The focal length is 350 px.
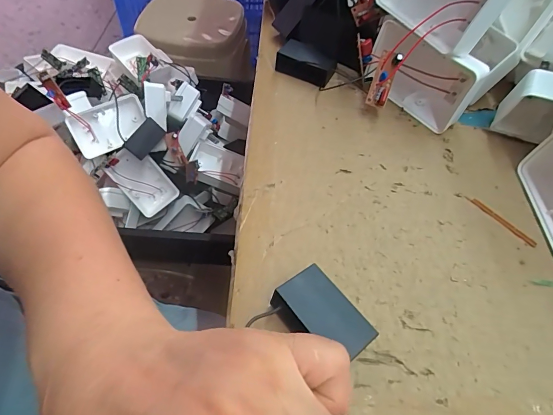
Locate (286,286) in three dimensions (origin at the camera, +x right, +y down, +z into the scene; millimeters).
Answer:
(5, 40, 180)

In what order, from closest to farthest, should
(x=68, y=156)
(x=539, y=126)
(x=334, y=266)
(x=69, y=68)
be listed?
1. (x=334, y=266)
2. (x=68, y=156)
3. (x=539, y=126)
4. (x=69, y=68)

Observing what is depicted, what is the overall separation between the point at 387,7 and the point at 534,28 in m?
0.13

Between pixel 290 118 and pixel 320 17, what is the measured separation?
101mm

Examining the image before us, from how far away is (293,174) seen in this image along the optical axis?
0.25 metres

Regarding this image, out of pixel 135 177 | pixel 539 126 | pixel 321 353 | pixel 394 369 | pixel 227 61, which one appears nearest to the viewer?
pixel 321 353

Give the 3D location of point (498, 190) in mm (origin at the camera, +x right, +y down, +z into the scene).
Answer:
(161, -12, 257)

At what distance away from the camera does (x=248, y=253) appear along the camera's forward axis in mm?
212

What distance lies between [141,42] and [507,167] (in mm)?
515

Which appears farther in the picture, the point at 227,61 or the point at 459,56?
the point at 227,61

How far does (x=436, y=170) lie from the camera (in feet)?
0.87

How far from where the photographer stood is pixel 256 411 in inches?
3.92

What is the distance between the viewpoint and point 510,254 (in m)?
0.23

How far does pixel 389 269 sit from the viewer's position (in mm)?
213

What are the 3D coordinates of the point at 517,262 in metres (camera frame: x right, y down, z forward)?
(0.152, 0.035, 0.223)

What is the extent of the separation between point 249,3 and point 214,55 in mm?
747

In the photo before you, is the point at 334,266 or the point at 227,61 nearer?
the point at 334,266

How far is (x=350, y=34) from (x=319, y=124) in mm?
96

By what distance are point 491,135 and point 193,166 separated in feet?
1.09

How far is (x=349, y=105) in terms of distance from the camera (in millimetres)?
300

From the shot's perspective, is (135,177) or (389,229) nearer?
(389,229)

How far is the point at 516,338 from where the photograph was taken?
0.20 meters

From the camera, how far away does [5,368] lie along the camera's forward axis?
0.25 metres
